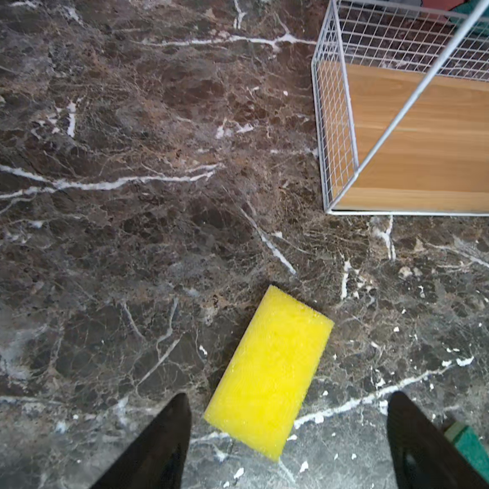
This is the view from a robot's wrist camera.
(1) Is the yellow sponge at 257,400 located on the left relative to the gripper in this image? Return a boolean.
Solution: true
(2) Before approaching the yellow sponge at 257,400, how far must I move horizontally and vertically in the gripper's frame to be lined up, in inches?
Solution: left 1 in and down 5 in
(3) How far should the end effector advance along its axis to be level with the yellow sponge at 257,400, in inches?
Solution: 4 in
